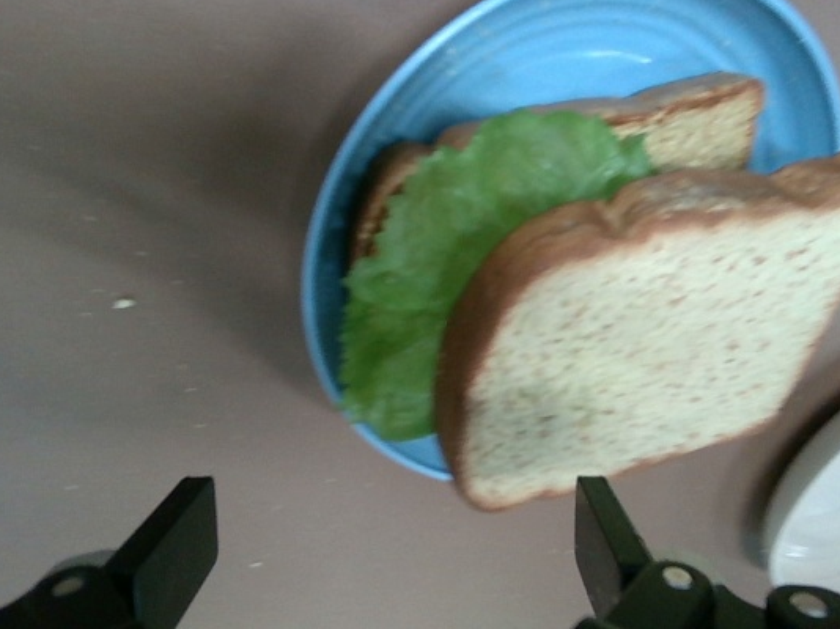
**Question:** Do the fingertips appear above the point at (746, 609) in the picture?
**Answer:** Yes.

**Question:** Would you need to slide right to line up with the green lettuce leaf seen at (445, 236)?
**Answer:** Yes

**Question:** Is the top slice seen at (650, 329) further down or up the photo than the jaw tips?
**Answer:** The top slice seen at (650, 329) is further up in the photo.

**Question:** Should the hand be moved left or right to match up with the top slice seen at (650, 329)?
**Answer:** I'm going with right.

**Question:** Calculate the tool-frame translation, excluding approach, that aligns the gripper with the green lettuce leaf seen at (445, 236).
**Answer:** Shift 13 mm right and 67 mm up.

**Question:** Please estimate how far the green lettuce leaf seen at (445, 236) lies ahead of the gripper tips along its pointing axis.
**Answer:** 13 mm forward.

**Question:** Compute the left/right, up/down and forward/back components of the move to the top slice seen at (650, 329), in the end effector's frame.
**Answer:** Move 69 mm right, 42 mm up and 7 mm forward.

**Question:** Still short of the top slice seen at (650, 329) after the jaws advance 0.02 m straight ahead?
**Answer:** No

